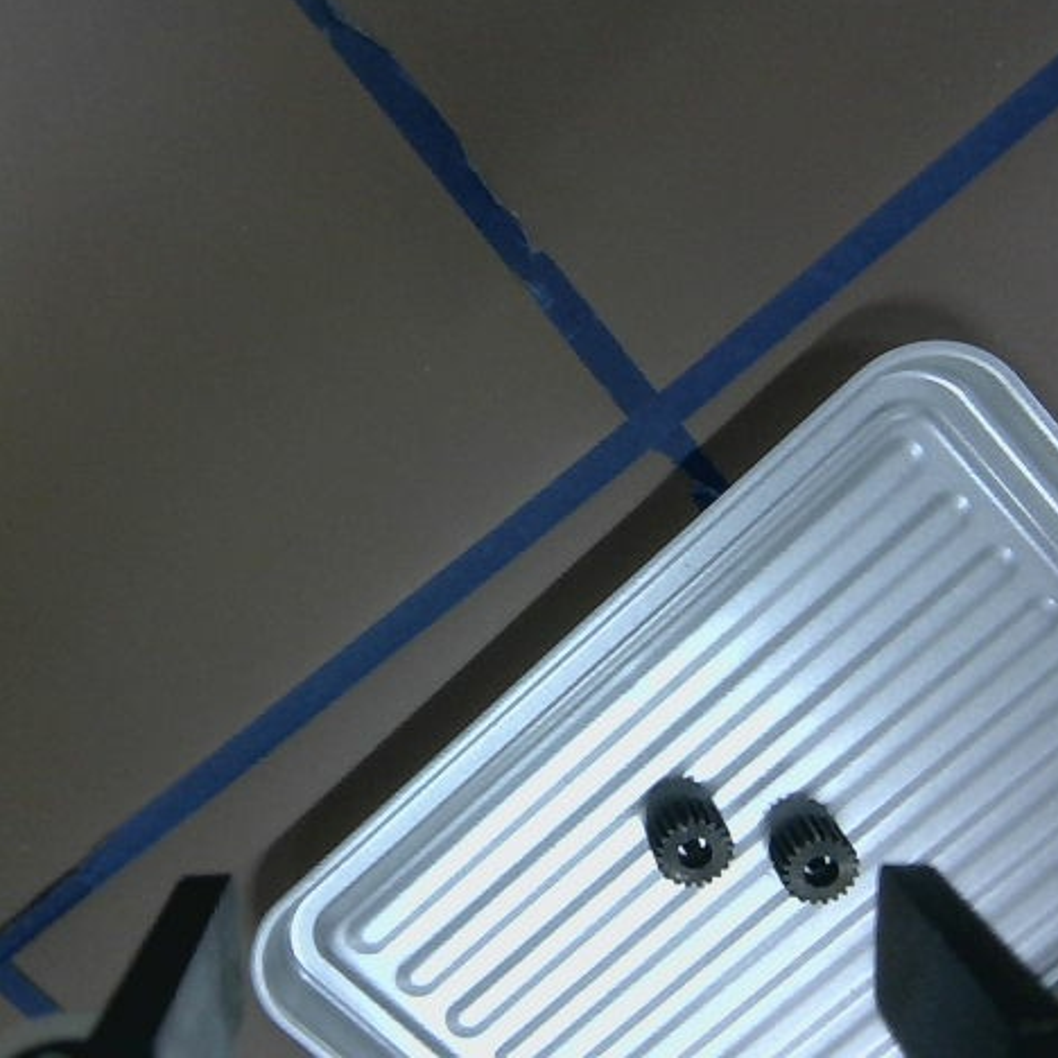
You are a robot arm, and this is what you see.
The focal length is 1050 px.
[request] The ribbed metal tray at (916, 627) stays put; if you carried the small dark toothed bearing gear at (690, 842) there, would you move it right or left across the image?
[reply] right
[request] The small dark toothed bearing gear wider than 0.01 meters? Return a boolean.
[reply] true
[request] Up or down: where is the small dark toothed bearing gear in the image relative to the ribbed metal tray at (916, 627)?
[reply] down
